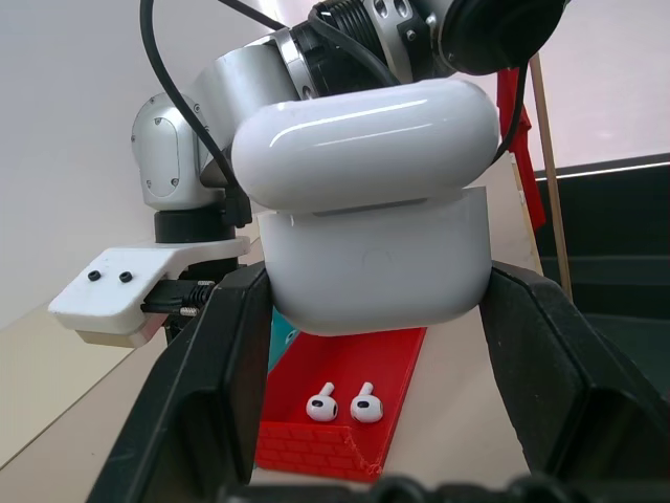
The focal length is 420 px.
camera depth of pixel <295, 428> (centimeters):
19.9
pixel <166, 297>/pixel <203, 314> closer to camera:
pixel <203, 314>
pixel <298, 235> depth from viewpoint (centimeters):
8.6
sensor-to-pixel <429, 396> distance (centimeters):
23.3
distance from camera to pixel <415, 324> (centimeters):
9.0
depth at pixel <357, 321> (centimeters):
8.9
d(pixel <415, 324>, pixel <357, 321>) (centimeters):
1.3
